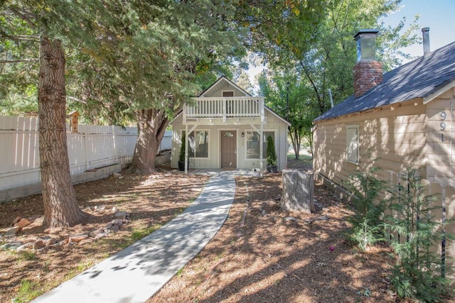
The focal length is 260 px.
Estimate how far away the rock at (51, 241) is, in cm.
432.6
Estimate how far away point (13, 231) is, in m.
4.660
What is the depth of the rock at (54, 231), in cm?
477.3
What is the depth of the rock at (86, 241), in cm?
448.4
